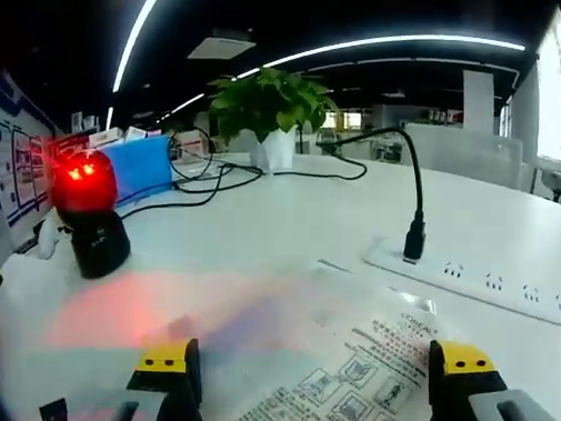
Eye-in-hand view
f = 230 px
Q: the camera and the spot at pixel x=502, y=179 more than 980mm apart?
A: No.
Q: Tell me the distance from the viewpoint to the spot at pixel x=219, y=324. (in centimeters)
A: 13.6cm.
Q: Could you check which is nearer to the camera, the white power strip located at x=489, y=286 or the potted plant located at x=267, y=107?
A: The white power strip.
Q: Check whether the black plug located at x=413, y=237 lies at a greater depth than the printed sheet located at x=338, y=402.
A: Yes.
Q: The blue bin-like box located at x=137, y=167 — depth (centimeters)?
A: 50.0cm.
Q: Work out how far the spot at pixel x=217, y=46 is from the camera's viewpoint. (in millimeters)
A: 3140mm.
